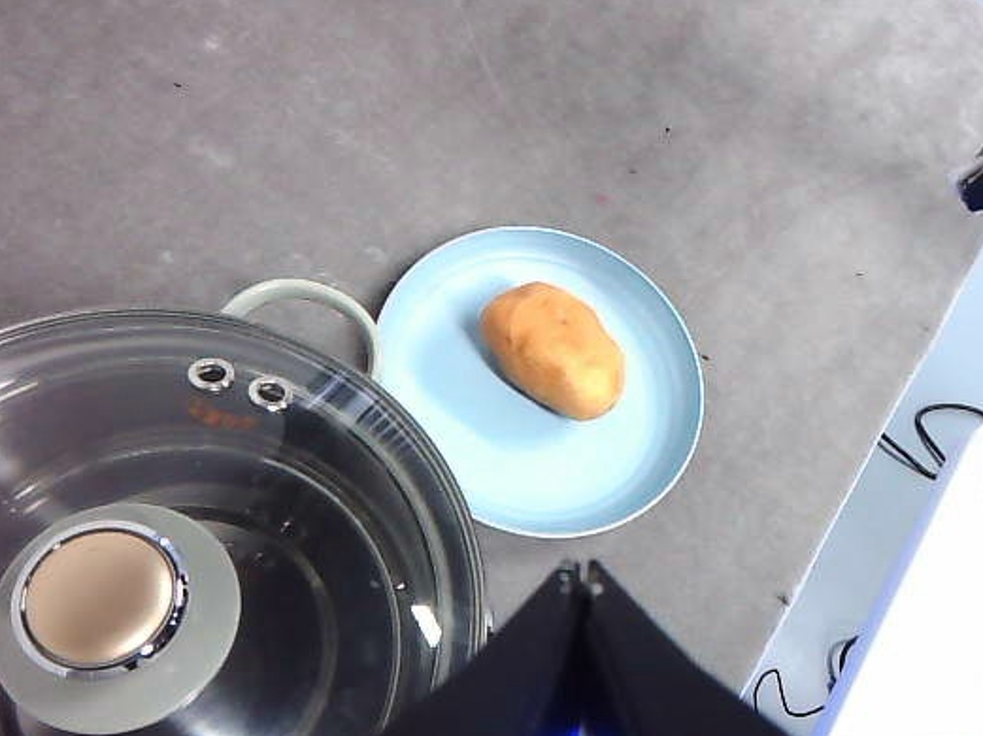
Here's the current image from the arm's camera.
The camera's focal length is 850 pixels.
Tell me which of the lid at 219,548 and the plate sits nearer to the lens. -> lid
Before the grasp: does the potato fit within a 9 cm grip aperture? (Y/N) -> Y.
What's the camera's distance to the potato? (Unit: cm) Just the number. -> 47.9
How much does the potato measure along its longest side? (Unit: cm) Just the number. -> 9.1
